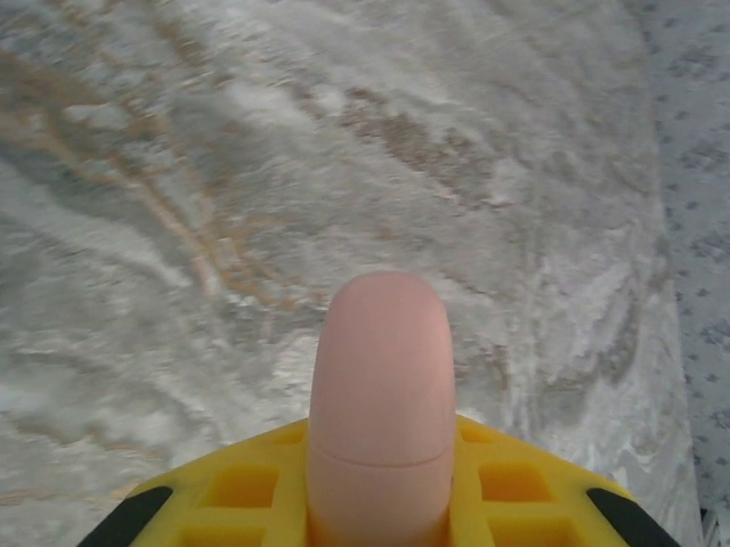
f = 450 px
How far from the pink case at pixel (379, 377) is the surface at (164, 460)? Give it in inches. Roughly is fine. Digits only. 5
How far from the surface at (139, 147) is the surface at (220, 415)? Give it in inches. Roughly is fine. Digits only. 4
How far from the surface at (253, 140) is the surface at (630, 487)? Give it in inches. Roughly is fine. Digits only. 18
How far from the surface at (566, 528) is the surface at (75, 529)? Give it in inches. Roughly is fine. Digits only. 5
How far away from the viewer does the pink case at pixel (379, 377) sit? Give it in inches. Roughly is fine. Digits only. 2
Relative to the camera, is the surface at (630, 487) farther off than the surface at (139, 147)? Yes
